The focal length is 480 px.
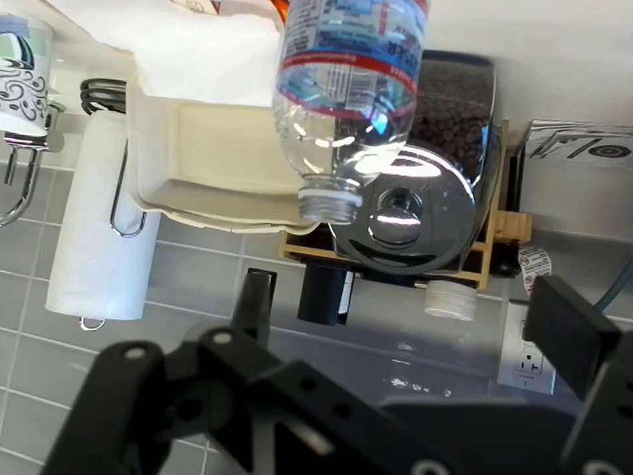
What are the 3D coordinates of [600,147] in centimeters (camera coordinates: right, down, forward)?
(33.6, -10.7, 58.2)

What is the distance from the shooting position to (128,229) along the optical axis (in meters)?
0.655

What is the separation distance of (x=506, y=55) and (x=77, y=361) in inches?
31.23

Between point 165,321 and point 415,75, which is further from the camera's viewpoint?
point 165,321

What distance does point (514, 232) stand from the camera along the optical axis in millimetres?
551

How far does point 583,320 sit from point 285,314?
2.060 ft

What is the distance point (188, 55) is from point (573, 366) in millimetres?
393

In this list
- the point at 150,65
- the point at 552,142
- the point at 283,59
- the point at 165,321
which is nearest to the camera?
the point at 283,59

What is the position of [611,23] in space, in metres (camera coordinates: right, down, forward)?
(0.209, -0.152, 0.349)

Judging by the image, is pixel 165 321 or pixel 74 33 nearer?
pixel 74 33

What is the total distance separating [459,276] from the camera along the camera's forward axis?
0.562m

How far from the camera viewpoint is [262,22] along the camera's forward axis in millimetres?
386

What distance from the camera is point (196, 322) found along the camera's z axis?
0.775 m

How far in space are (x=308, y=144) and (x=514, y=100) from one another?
38.5cm

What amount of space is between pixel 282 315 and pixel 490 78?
456 mm

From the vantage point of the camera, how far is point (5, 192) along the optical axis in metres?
0.900

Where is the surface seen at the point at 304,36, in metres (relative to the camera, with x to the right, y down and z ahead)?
(-0.005, -0.080, 0.194)

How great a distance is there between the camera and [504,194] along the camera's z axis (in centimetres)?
59.3

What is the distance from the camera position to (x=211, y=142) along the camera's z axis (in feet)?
1.709

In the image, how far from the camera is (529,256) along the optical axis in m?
0.601

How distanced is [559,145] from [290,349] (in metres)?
0.454

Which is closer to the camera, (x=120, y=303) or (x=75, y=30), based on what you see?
(x=75, y=30)

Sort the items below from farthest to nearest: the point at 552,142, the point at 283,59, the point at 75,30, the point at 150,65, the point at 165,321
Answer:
1. the point at 165,321
2. the point at 552,142
3. the point at 75,30
4. the point at 150,65
5. the point at 283,59
